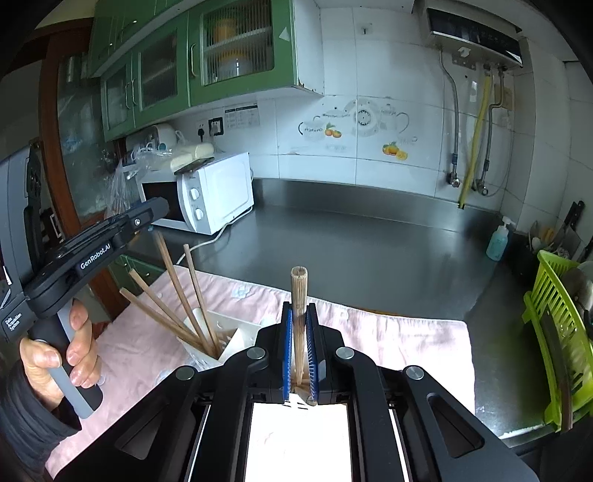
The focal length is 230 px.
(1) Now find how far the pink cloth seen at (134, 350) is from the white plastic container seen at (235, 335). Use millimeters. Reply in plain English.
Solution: distance from the white plastic container seen at (235, 335) to the pink cloth seen at (134, 350) is roughly 299 millimetres
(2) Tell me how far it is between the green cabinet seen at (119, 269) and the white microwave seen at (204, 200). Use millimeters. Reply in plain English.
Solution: The direct distance between the green cabinet seen at (119, 269) and the white microwave seen at (204, 200) works out to 672 millimetres.
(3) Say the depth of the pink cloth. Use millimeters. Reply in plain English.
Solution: Looking through the camera, the pink cloth is about 364 millimetres away.
